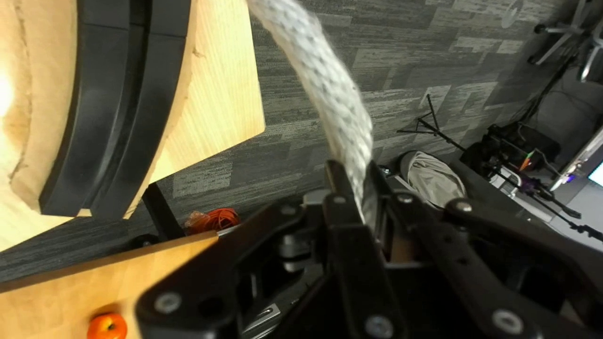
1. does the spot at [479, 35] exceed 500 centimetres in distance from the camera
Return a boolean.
False
